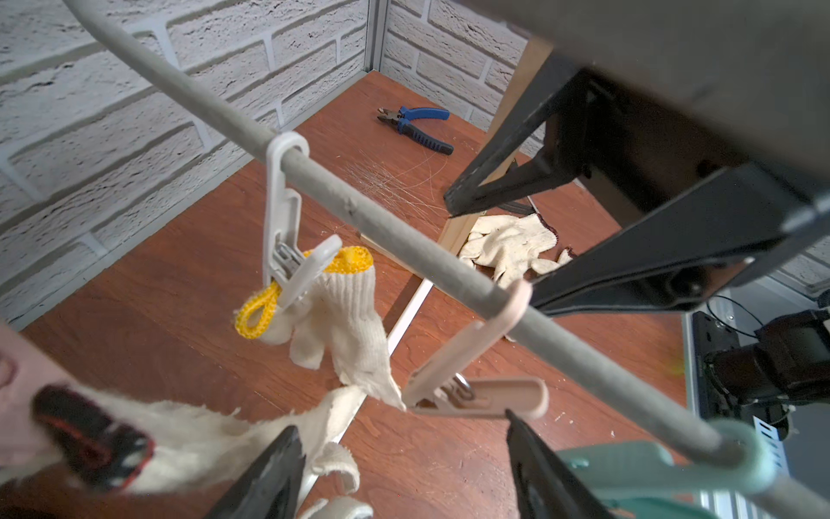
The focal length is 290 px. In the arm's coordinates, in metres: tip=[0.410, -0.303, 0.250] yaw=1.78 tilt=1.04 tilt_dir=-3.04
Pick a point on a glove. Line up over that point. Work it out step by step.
Glove: at (508, 240)
Going straight down, the gripper lands at: (365, 455)
Gap right in the image: about 0.191 m
Gap up in the image: about 0.256 m
Image right, in the arm's axes = (cos(yaw), sin(yaw)) = (cos(1.78), sin(1.78)) = (-0.208, 0.978)
Image up, in the arm's axes = (-sin(yaw), cos(yaw)) = (-0.978, -0.208)
Move = gap right * image right + gap up * image up = 0.191 * (-0.208, 0.978) + 0.256 * (-0.978, -0.208) = (-0.290, 0.134) m
New position = tip + move = (0.410, -0.303) + (-0.290, 0.134) = (0.120, -0.169) m
Length of the move = sqrt((-0.290)^2 + 0.134^2) = 0.319 m
Lined up before moving (within 0.02 m)? 0.319 >= 0.02, so no
